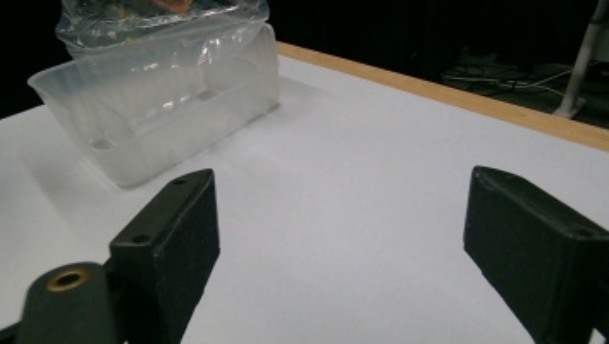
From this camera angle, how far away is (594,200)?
0.920 feet

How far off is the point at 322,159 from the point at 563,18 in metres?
1.93

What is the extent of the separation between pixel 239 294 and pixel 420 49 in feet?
5.35

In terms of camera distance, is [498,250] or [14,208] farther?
[14,208]

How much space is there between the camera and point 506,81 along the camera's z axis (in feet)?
5.89

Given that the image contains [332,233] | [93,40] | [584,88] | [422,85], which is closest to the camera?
[332,233]

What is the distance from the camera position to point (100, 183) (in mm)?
378

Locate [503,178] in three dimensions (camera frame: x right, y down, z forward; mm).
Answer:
(49, 1, 91)

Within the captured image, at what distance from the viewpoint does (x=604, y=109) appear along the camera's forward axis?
4.925 feet

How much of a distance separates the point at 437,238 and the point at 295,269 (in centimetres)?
10.7

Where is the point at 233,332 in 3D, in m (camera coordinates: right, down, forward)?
(-0.044, 0.100, 0.234)

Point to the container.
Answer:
(162, 105)

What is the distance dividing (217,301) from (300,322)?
59mm

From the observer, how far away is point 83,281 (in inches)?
2.49

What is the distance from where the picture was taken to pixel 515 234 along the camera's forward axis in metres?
0.08

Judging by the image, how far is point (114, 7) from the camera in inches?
12.86

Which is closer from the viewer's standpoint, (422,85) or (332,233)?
(332,233)

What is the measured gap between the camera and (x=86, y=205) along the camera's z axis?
0.35 meters
